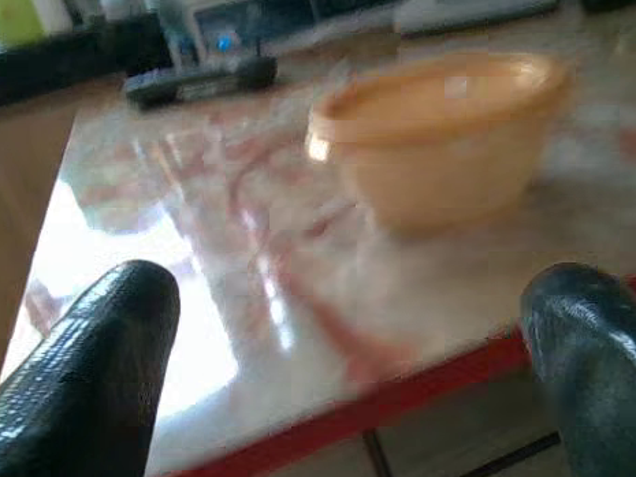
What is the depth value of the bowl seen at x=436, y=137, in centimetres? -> 24.0 centimetres, roughly.
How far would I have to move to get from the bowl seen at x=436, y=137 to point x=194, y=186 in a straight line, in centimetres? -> approx 23.5 centimetres
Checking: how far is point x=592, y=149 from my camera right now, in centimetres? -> Close to 33.9 centimetres.
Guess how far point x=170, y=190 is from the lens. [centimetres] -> It's 42.8 centimetres away.
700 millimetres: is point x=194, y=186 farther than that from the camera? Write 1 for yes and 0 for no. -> 0
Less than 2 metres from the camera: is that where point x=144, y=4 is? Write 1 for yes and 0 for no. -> 1
